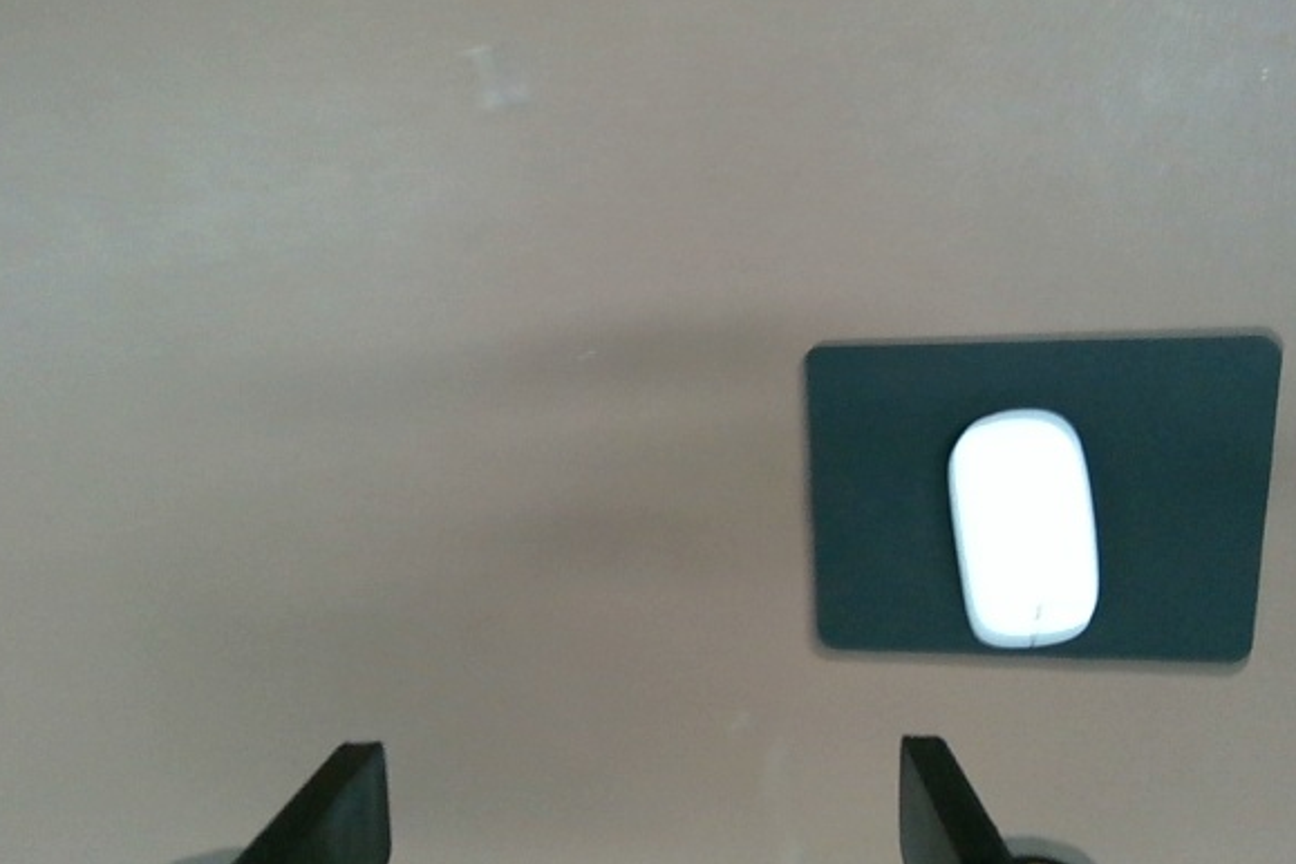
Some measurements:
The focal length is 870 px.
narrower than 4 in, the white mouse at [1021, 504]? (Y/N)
Y
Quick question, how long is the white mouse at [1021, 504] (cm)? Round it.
about 11 cm
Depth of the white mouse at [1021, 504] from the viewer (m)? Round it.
about 0.39 m
